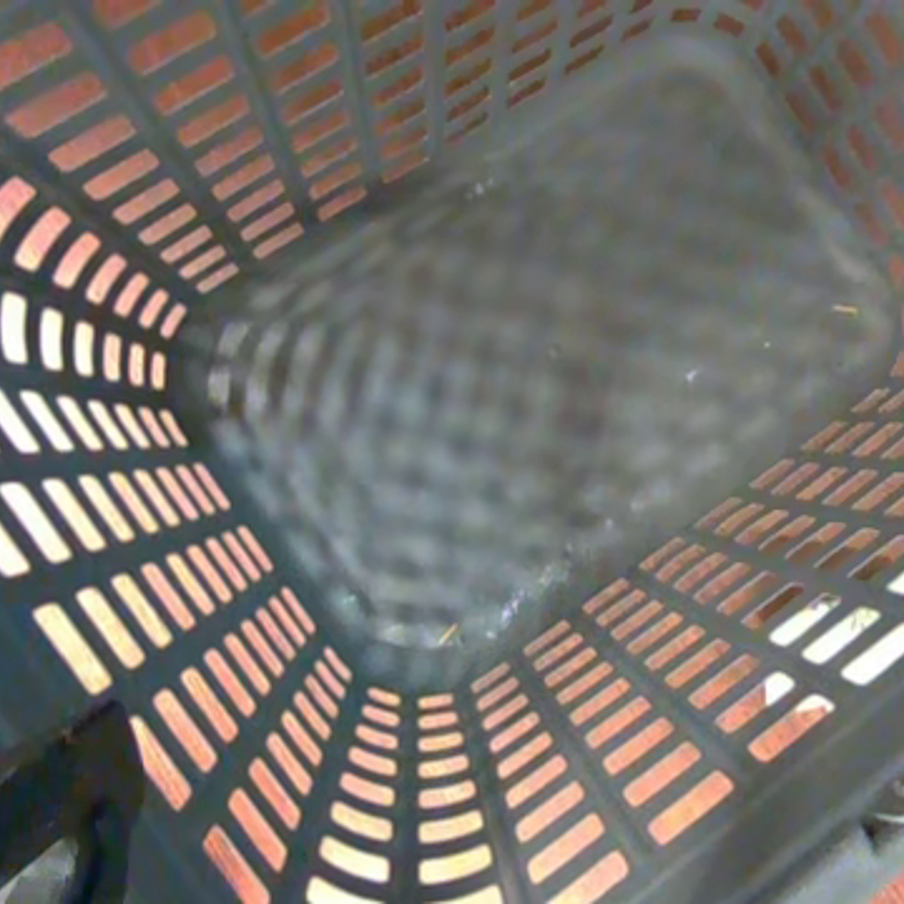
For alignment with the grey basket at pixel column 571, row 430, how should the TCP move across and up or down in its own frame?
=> Shift 1.2 centimetres to the right and 11.0 centimetres down.
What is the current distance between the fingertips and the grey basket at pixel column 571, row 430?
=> 34.9 centimetres in a straight line.
